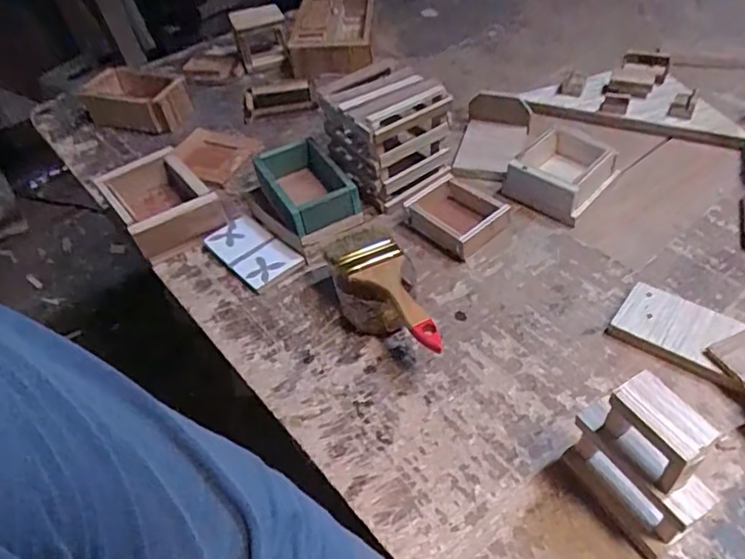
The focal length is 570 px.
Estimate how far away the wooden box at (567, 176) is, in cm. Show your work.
Opposite edges: (519, 154), (600, 194)
True size ~ 11.9 cm
Size in the image = sqrt((600 - 519)**2 + (194 - 154)**2) = 90 px
Depth = focal length * true size / size in the image = 570 * 11.9 / 90 = 75.4 cm
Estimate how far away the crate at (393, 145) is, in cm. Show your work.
Opposite edges: (385, 59), (384, 212)
True size ~ 20.8 cm
Size in the image = sqrt((385 - 384)**2 + (212 - 59)**2) = 153 px
Depth = focal length * true size / size in the image = 570 * 20.8 / 153 = 77.5 cm
